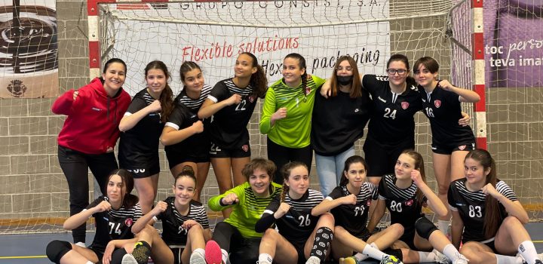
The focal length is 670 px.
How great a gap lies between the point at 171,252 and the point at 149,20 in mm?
2927

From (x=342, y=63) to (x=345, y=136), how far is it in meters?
0.61

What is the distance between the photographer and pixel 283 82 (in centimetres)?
560

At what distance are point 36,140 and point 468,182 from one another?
4958mm

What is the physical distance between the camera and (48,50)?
7.57 m

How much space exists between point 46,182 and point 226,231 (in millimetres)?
3499

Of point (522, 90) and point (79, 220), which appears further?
point (522, 90)

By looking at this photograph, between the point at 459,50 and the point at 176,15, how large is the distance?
3046 millimetres

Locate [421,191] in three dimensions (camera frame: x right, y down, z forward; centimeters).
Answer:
(116, 47, 522)

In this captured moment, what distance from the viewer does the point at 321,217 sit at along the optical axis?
16.4ft

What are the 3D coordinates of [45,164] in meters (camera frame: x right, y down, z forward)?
(-2.58, 0.37, 7.70)

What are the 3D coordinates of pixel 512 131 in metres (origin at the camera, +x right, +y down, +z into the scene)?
(2.82, 0.00, 7.87)

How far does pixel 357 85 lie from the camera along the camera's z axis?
5512mm

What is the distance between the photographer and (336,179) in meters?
5.73

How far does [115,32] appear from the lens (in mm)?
7039

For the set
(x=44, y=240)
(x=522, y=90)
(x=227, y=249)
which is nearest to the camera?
(x=227, y=249)

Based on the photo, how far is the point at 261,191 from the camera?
16.8 feet

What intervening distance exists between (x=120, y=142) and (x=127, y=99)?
1.15ft

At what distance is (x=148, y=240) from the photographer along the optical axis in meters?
4.80

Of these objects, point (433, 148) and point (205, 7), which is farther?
point (205, 7)

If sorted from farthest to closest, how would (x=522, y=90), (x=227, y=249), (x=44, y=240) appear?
(x=522, y=90) > (x=44, y=240) > (x=227, y=249)

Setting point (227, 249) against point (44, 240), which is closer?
point (227, 249)

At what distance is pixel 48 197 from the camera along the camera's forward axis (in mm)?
7715
